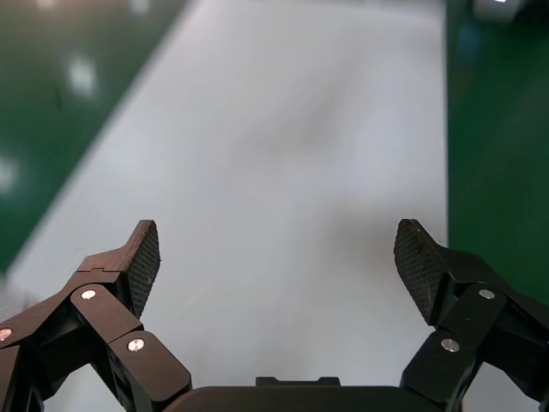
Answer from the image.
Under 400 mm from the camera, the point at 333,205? no
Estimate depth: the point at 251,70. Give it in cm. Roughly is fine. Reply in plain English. The distance between the lens and the point at 251,70 is 60 cm.
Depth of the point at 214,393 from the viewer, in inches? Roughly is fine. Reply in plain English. The point at 214,393 lies at roughly 3 in from the camera.
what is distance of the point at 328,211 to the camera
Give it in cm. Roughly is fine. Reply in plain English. The camera sees the point at 328,211 at a depth of 49 cm.
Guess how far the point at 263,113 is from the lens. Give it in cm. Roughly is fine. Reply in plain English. The distance from the camera to the point at 263,113 is 56 cm.
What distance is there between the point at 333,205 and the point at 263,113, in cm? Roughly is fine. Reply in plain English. The vector from the point at 333,205 to the point at 263,113 has a length of 18 cm.
